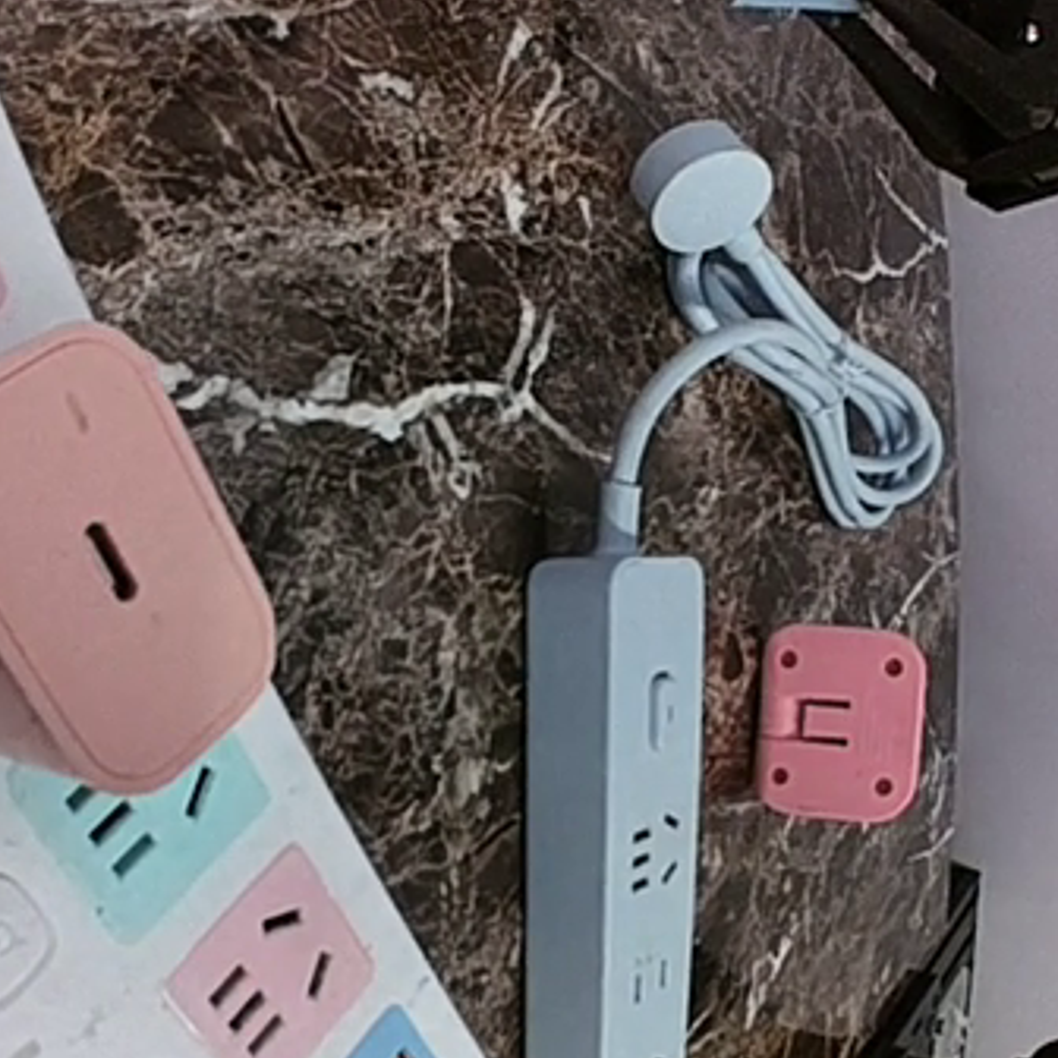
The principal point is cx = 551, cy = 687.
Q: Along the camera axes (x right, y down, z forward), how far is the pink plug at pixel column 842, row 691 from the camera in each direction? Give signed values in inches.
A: (3.8, 0.1, 13.9)
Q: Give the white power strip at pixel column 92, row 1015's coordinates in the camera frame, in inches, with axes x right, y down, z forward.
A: (-2.6, 1.8, 5.5)
